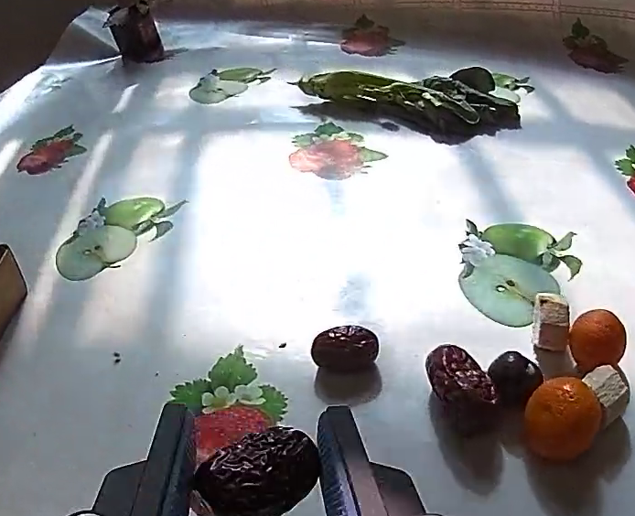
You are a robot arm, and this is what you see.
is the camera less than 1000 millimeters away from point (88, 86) yes
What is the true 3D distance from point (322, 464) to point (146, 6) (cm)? about 67.1 centimeters
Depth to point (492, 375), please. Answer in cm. about 23.9 centimeters
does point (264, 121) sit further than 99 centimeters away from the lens no
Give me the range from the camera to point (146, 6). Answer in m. about 0.635 meters
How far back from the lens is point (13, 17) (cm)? about 133.0 centimeters
